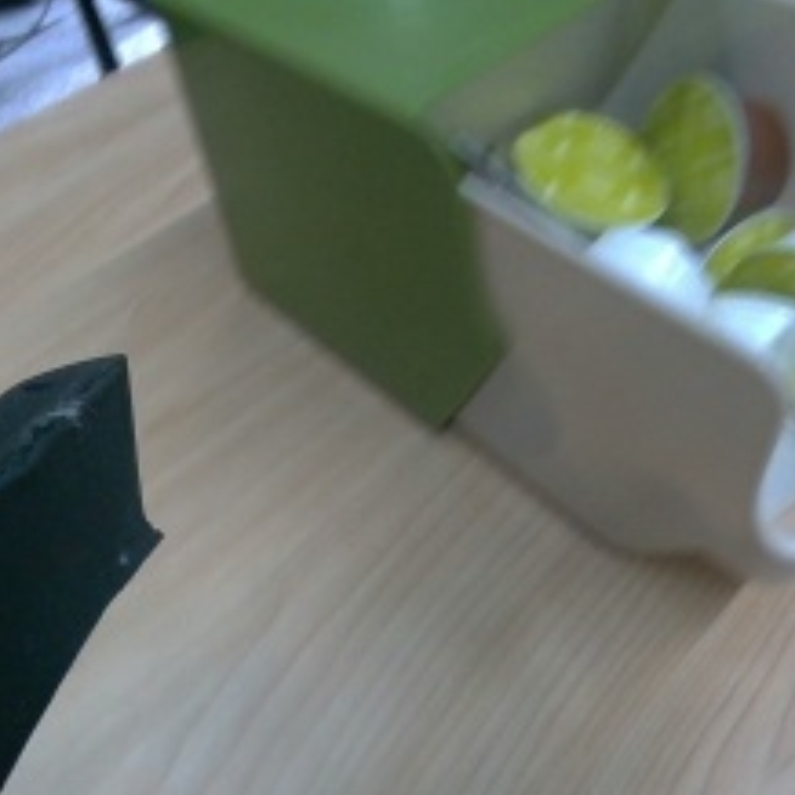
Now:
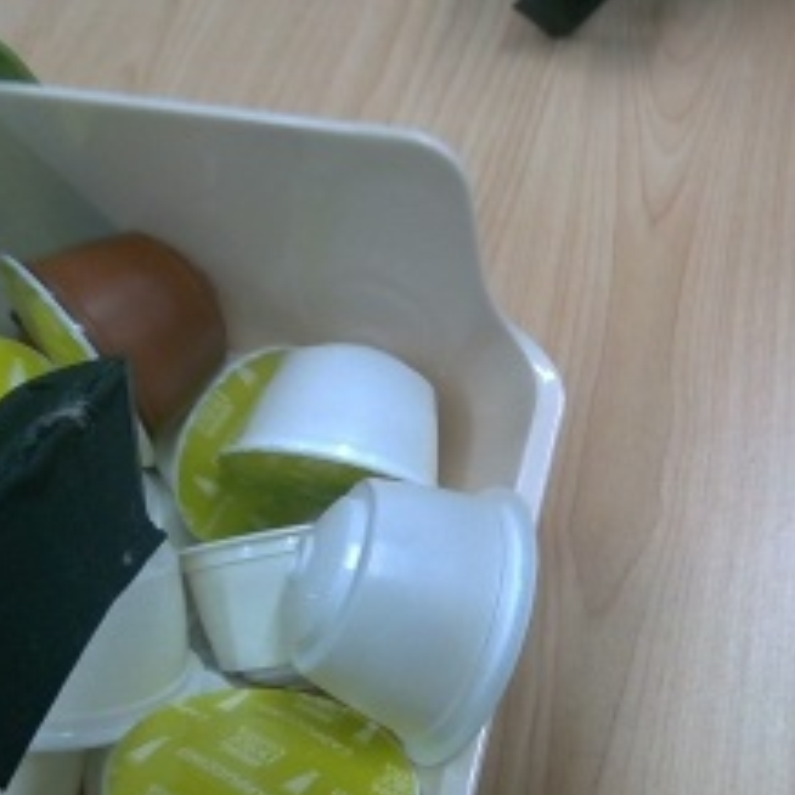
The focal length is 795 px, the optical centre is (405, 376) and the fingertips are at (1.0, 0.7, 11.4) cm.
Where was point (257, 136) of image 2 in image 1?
out of view
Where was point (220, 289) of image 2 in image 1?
out of view
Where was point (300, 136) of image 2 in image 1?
out of view
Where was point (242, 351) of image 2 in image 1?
[784, 203]
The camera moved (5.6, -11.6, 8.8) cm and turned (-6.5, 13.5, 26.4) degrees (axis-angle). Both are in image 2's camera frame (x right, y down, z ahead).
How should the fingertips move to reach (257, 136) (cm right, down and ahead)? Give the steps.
Match in image 1: out of view, so can't triangulate
Estimated depth ~ 14.5 cm
Right of the camera = (x - centre x) * depth / focal length = (257 - 405) * 14.5 / 795 = -2.7 cm
Down from the camera = (y - centre y) * depth / focal length = (136 - 376) * 14.5 / 795 = -4.4 cm
From the fingertips = (right, down, depth) - fingertips = (-2.7, -4.4, 14.5) - (1.0, 0.7, 11.4) = (-3.7, -5.1, 3.1) cm
Between the fingers? no
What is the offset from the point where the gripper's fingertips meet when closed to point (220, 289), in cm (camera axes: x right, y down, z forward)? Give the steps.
Match in image 1: out of view, so can't triangulate
Estimated depth ~ 18.2 cm
Right of the camera = (x - centre x) * depth / focal length = (220 - 405) * 18.2 / 795 = -4.2 cm
Down from the camera = (y - centre y) * depth / focal length = (289 - 376) * 18.2 / 795 = -2.0 cm
From the fingertips = (right, down, depth) - fingertips = (-4.2, -2.0, 18.2) - (1.0, 0.7, 11.4) = (-5.2, -2.7, 6.8) cm
Between the fingers? no
